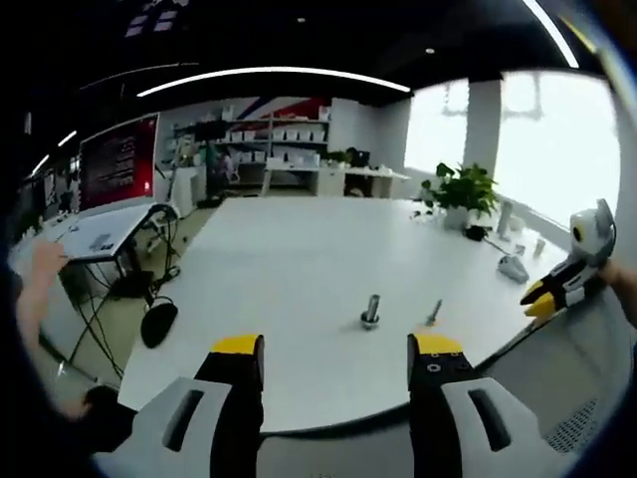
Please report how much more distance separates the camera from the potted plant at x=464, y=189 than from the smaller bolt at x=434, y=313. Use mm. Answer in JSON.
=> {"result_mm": 525}
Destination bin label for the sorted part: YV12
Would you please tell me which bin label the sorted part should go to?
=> YV12
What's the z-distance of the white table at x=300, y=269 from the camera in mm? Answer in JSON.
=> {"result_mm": 541}
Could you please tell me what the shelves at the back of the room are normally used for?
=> Storing and displaying items
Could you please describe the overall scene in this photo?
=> A gripper with yellow-tipped fingers faces a large white tabletop in a bright indoor workspace. Small metal fasteners stand on the table, with a leafy plant and other items toward the right. Shelves, large windows and a big screen can be seen in the background.
